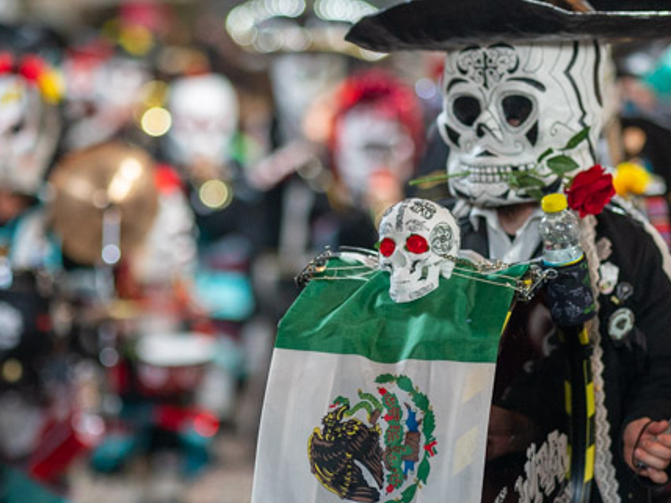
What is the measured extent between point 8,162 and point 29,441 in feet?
3.92

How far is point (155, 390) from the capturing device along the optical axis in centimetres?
2125

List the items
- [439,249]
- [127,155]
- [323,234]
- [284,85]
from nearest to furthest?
[439,249], [127,155], [323,234], [284,85]

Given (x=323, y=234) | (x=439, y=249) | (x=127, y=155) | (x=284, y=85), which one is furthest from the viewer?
(x=284, y=85)

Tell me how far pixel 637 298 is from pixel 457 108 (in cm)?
64

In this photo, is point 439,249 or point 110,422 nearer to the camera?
point 439,249

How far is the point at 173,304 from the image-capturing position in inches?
848

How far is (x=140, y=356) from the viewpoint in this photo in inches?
835

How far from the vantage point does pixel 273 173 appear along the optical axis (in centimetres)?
2565

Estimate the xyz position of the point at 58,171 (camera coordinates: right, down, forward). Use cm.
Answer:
(-135, -39, 1876)

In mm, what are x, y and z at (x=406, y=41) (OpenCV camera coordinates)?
(164, -484, 8893)

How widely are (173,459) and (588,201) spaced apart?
43.9ft

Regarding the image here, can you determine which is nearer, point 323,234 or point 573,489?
point 573,489

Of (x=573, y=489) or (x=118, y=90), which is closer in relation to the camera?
(x=573, y=489)

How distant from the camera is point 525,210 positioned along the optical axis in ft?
28.9

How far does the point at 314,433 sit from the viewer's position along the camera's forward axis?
7406mm

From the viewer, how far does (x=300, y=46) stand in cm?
3253

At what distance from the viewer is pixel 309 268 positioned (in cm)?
784

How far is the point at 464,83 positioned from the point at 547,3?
0.56 m

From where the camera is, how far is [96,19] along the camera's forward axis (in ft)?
192

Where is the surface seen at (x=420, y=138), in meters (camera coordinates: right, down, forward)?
(0.53, -0.70, 23.89)

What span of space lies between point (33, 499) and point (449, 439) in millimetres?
8852

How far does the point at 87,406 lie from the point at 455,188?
351 inches
